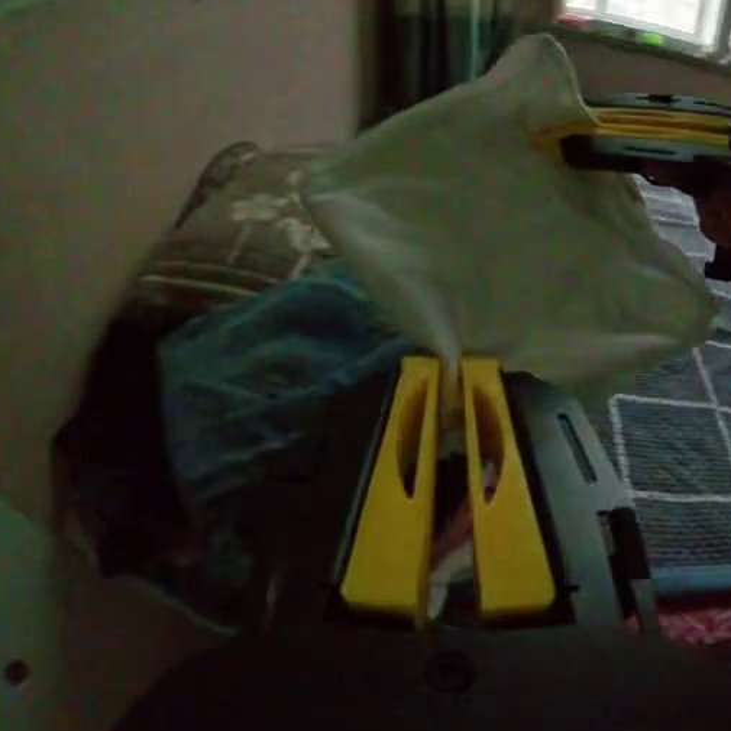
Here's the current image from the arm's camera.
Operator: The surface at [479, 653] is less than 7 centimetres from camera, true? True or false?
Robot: True
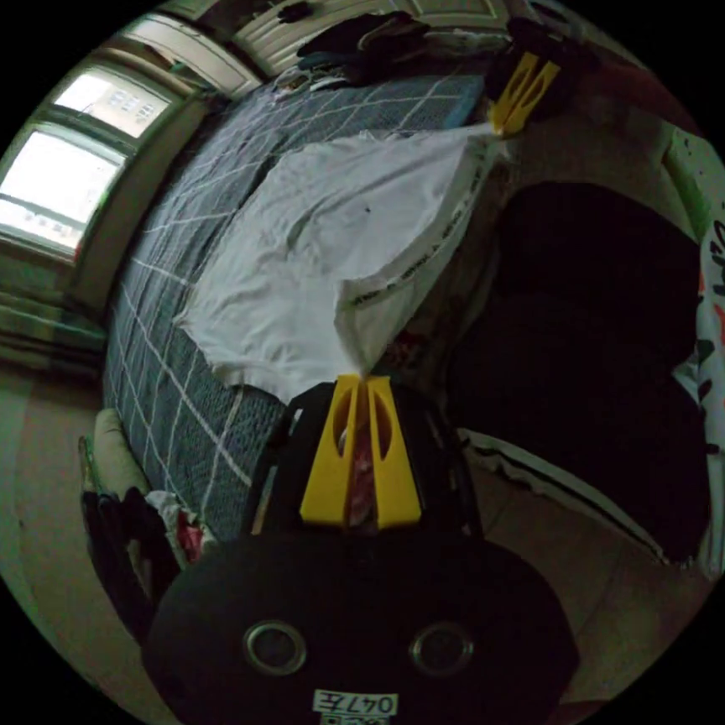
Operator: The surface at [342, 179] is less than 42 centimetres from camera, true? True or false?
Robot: True
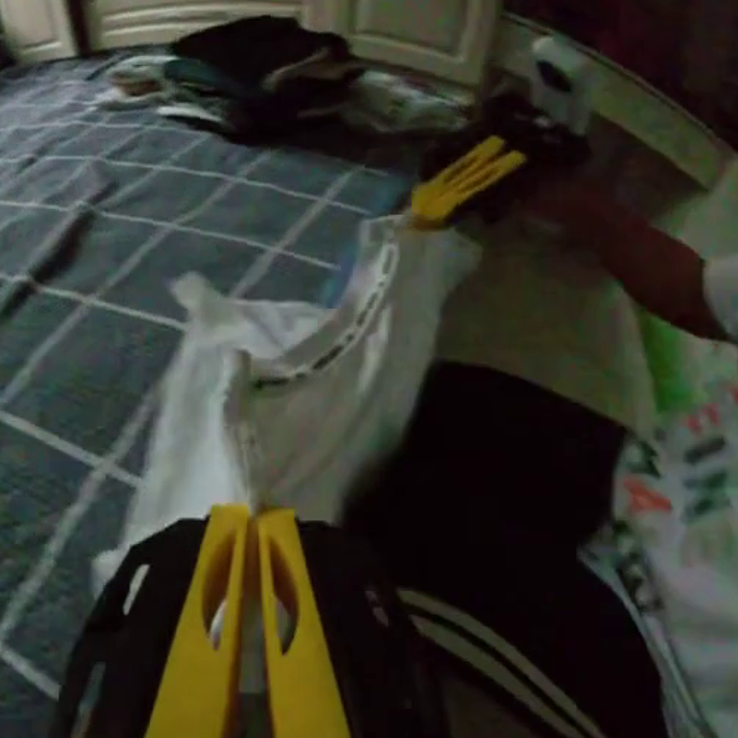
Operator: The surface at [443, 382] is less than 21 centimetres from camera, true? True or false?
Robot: False
